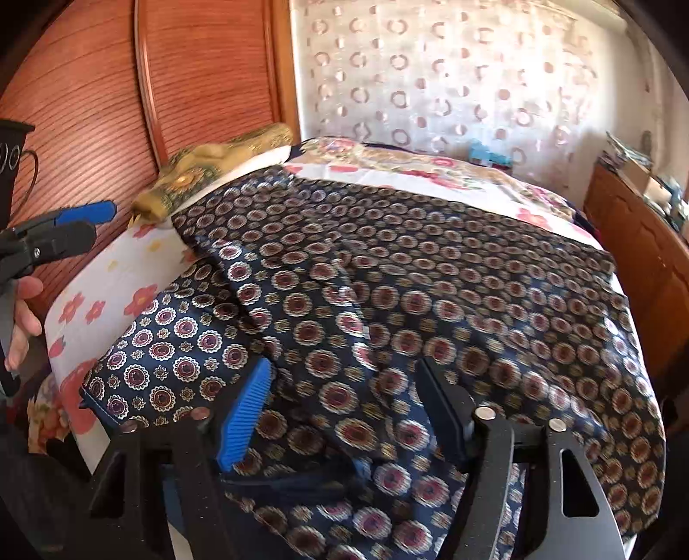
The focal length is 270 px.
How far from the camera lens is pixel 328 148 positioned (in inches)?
51.34

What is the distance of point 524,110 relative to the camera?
117.8 cm

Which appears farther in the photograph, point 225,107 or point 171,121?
point 225,107

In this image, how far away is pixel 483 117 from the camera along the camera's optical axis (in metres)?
1.388

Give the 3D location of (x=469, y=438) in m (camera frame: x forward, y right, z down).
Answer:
(0.066, 0.037, 0.043)

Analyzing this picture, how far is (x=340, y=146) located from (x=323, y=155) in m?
0.163

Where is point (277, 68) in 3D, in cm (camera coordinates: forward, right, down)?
(96.7, -34.6, -114.6)

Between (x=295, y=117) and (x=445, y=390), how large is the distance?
2504 mm

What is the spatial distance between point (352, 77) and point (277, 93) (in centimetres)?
90.1

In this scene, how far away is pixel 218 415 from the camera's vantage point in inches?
2.83

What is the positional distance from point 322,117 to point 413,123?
0.786 meters

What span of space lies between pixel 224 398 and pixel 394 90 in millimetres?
2143

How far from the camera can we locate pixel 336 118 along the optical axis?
74.03 inches

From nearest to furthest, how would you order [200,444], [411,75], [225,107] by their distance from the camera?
[200,444] → [225,107] → [411,75]

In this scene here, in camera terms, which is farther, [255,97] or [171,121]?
[255,97]

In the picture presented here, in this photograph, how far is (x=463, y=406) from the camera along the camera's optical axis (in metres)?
0.076

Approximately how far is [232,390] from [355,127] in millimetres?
2270

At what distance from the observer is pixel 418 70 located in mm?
1333

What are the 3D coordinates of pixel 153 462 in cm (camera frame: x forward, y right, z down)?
(5.5, -5.9, 5.2)

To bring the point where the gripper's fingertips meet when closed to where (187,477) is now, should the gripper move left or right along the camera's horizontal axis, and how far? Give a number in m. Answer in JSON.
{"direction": "left", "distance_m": 0.039}

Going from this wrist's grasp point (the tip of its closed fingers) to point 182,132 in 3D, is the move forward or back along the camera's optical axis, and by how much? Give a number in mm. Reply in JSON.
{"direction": "forward", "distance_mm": 602}

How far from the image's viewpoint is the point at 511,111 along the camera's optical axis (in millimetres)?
1238

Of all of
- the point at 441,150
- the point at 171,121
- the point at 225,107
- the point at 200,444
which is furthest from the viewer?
the point at 441,150

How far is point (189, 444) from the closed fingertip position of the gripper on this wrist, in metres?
0.085

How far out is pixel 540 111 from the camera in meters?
1.107

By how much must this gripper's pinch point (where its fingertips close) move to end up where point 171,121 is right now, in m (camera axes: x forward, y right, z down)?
(0.532, -0.628, -0.662)

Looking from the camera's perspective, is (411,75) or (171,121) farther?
(411,75)
